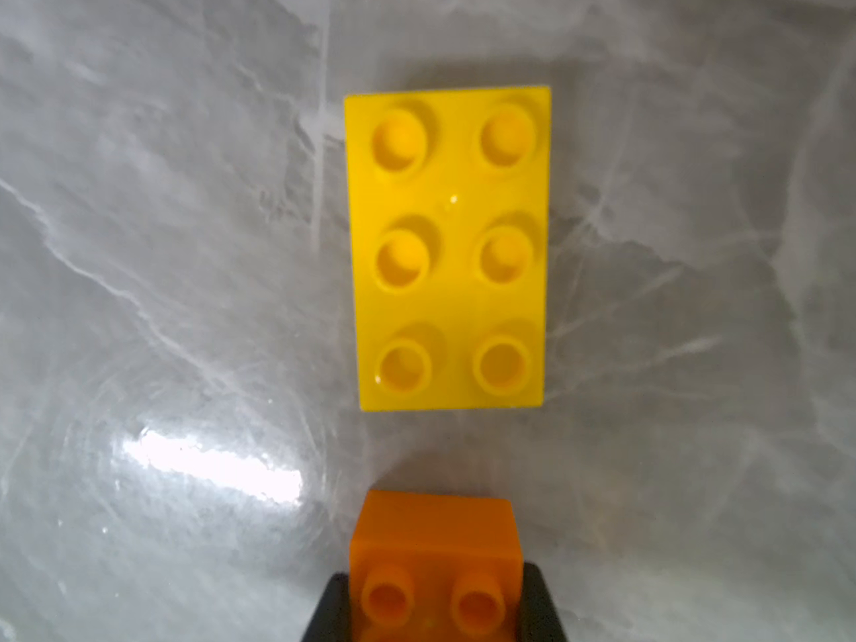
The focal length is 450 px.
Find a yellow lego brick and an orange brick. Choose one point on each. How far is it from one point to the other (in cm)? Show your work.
Yellow lego brick: at (446, 153), depth ~ 6.8 cm
Orange brick: at (437, 558), depth ~ 8.1 cm
Difference in the image plane ~ 6.4 cm
Depth difference = 8.1 - 6.8 = 1.3 cm
Total distance = sqrt(difference in the image plane**2 + depth difference**2) = sqrt(6.4**2 + 1.3**2) = 6.5 cm
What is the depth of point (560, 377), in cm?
9.6
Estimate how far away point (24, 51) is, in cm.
8.6
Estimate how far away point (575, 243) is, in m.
0.091
